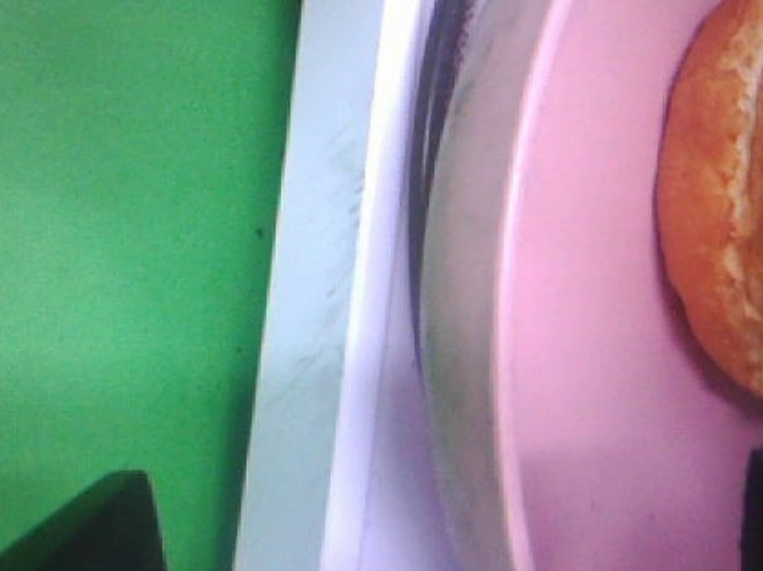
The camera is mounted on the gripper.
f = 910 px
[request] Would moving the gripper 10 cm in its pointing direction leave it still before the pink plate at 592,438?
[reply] No
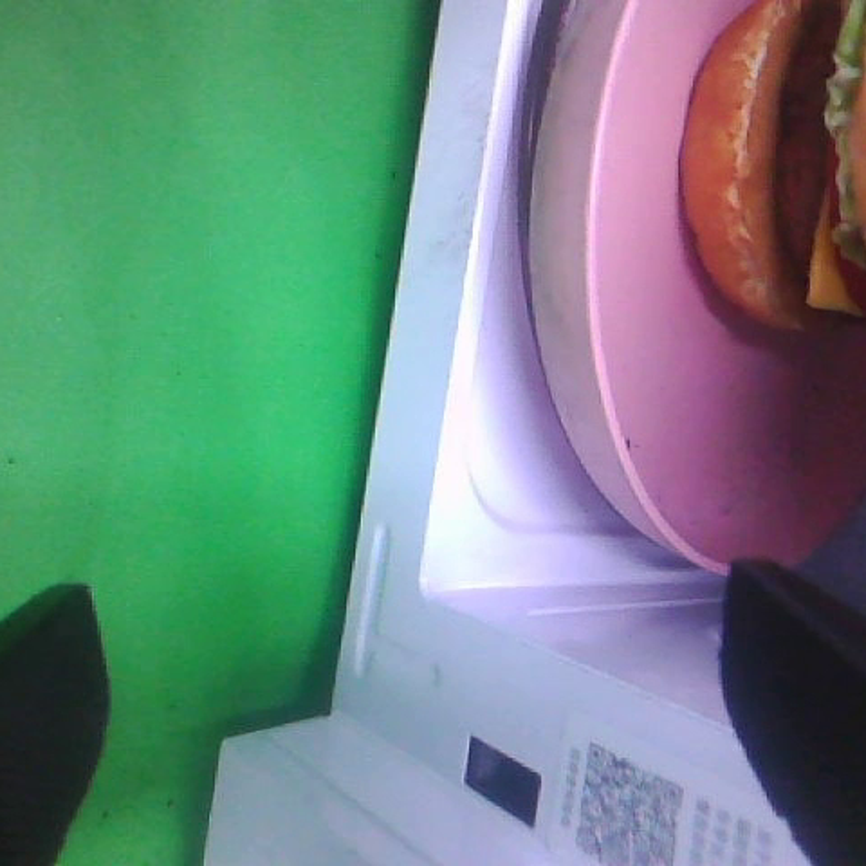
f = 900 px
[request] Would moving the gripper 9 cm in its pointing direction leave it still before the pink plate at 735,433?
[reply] Yes
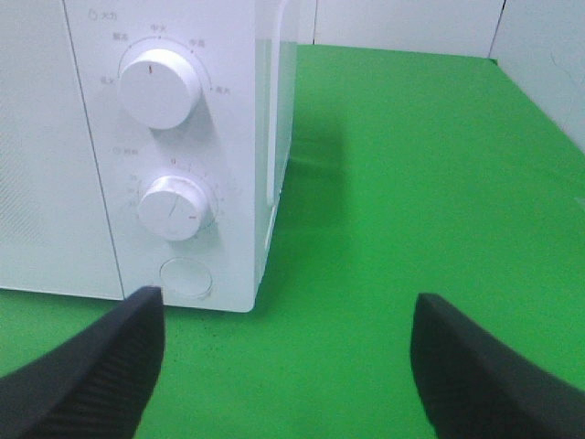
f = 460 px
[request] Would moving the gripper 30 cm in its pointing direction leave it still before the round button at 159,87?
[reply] No
